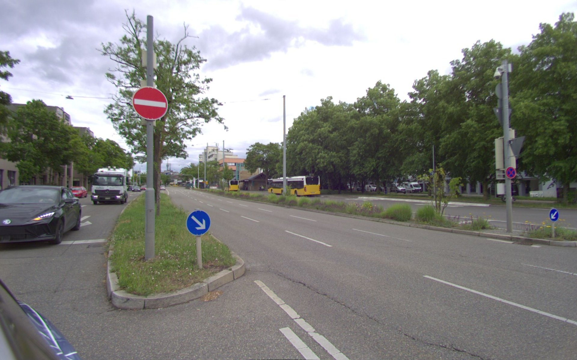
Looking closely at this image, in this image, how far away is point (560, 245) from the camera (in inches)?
352

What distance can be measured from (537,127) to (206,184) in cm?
6931

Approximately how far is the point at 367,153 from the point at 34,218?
136ft

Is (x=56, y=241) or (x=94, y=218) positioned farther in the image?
(x=94, y=218)

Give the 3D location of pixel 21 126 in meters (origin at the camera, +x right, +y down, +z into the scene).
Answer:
(-31.63, -6.19, 36.07)

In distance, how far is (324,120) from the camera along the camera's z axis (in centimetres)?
4902

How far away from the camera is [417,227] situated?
13.1 metres

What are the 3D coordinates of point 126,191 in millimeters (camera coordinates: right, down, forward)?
(-15732, 1261, 29950)

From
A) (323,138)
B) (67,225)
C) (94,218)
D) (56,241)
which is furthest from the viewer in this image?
(323,138)

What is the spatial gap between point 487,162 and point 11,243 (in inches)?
1299

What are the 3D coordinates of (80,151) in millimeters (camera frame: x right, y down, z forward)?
(-30603, -4094, 45040)

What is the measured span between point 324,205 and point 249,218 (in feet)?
22.7

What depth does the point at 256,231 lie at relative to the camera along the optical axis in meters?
11.5

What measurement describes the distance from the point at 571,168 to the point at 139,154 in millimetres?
43543

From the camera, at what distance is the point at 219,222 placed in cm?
1395

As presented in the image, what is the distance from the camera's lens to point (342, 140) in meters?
45.1

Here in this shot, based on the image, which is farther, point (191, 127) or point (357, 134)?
point (357, 134)

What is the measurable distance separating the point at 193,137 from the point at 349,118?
121 ft

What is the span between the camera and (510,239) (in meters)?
10.0

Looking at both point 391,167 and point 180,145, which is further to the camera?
point 391,167

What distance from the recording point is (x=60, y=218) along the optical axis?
8.21m

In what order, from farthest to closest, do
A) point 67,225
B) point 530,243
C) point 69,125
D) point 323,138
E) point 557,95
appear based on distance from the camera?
point 69,125 > point 323,138 > point 557,95 > point 530,243 > point 67,225

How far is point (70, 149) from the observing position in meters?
39.5
